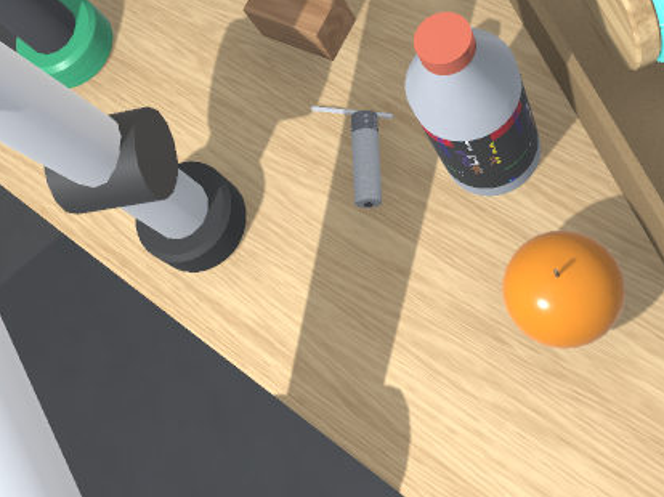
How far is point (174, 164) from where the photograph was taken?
0.586 m

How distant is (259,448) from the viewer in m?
1.278

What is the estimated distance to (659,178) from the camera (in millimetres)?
596

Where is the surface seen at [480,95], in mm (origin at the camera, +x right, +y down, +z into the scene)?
(79, -82, 514)

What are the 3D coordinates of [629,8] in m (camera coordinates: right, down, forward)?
(0.163, -0.131, 0.532)

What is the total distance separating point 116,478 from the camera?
1329mm

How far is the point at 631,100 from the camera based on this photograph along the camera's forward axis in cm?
61.5

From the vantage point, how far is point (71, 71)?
736 millimetres

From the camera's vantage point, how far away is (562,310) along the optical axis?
1.761ft

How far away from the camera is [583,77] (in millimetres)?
552

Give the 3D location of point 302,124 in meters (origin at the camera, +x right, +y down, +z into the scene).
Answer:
(-0.021, -0.089, 0.687)

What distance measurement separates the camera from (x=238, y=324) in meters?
0.658
